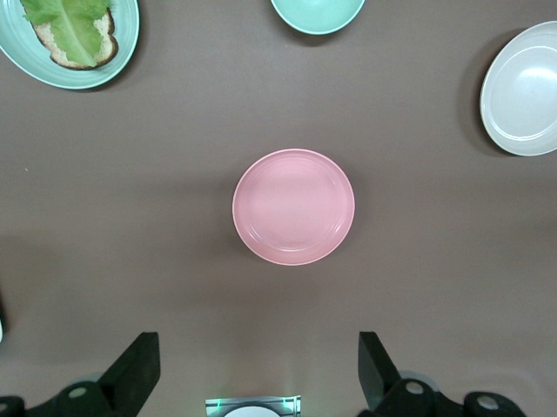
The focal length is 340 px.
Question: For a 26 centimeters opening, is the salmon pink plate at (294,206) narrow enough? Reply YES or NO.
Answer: YES

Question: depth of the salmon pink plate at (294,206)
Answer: about 56.8 centimeters

